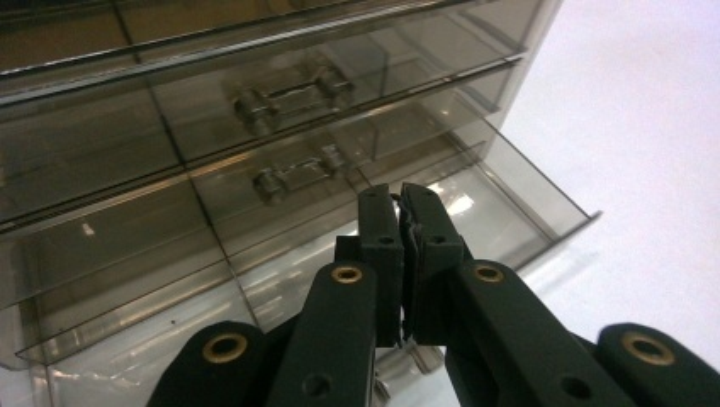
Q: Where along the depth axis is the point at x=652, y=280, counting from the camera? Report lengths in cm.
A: 18.1 cm
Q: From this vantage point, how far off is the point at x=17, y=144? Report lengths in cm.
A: 8.3 cm
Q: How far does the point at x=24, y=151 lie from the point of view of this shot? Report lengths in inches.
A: 3.3 in
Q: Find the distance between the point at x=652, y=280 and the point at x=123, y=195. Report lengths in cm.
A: 23.0 cm
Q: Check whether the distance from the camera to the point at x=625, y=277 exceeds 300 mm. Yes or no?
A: no
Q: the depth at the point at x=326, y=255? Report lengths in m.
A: 0.175 m
